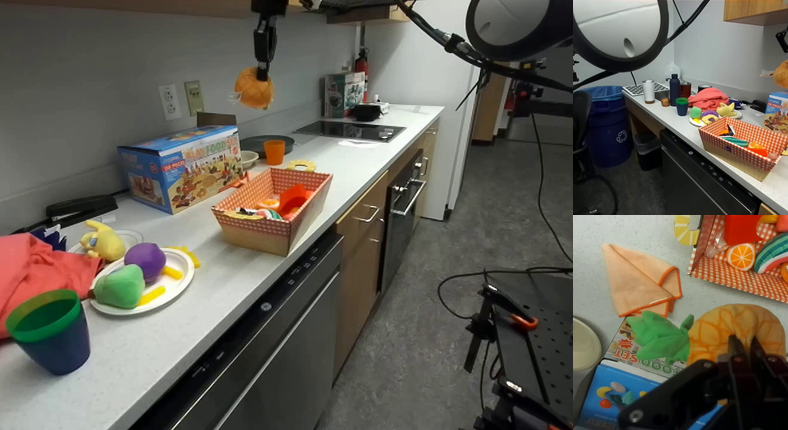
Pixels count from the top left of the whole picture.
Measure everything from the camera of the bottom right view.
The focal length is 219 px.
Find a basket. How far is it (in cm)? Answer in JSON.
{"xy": [753, 291], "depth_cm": 38.6}
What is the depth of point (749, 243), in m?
0.402
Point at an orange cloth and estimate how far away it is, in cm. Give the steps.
Location: (637, 280)
Endpoints: (608, 280), (680, 280)
Apparent span = 680 - 608 = 72 px
Real span ~ 14.5 cm
Depth = focal length * real span / apparent span = 219 * 14.5 / 72 = 44.1 cm
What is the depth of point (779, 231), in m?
0.400
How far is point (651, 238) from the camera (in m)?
0.427
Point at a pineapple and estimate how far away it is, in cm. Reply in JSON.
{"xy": [711, 331], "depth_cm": 17.2}
